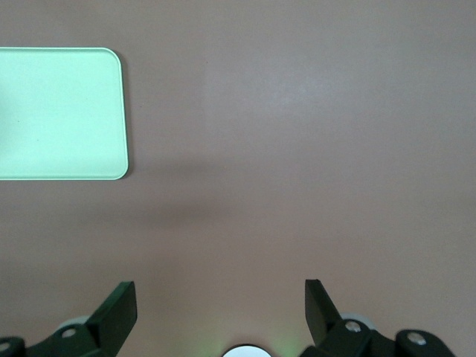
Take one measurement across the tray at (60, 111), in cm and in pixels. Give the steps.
Real size ≈ 26.9 cm
Opposite edges: (64, 47), (64, 179)
Apparent size = 179 - 47 = 132 px
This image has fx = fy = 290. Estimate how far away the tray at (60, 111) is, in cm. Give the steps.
Depth = focal length × real size / apparent size = 290 × 26.9 / 132 = 59.1 cm
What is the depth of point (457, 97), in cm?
59.2
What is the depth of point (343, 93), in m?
0.590
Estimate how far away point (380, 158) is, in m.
0.616
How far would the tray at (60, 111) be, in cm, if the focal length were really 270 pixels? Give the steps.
Depth = focal length × real size / apparent size = 270 × 26.9 / 132 = 55.0 cm
